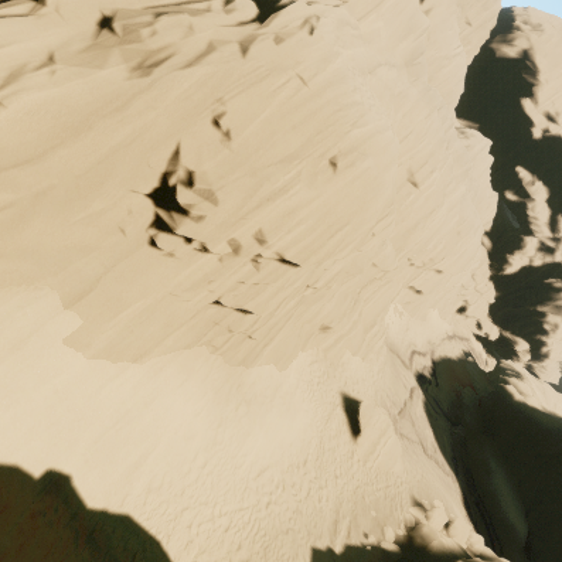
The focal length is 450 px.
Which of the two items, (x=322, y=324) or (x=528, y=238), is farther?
(x=528, y=238)

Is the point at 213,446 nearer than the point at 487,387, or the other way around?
the point at 213,446

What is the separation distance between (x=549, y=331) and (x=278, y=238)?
2024 inches

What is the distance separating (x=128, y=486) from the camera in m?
14.8

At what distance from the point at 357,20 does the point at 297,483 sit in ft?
67.1

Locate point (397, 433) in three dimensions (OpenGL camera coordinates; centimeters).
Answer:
(741, -935, -2900)

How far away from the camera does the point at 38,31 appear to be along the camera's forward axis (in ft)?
40.5

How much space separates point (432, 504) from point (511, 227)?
39.3m

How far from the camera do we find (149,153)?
13.4 meters

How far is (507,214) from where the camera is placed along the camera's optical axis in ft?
195

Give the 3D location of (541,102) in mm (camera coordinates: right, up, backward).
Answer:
(31968, 21856, -49592)

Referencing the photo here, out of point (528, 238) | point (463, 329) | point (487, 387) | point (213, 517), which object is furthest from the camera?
point (463, 329)

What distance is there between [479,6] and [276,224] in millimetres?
48147

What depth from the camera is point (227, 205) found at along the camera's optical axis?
44.8 ft

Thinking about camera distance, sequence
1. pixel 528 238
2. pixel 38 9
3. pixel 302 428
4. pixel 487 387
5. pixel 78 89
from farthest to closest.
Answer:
pixel 528 238 → pixel 487 387 → pixel 302 428 → pixel 38 9 → pixel 78 89

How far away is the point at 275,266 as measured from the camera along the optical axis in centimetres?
1577

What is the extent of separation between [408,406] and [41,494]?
2453 cm

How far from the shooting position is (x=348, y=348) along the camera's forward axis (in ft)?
94.7

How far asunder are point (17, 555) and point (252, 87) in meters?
12.9

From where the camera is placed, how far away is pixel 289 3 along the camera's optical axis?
49.8 feet

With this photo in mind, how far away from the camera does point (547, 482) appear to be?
33469mm

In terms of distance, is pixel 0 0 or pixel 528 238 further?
pixel 528 238

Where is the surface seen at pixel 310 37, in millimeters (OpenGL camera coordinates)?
(1015, 8324, -14496)
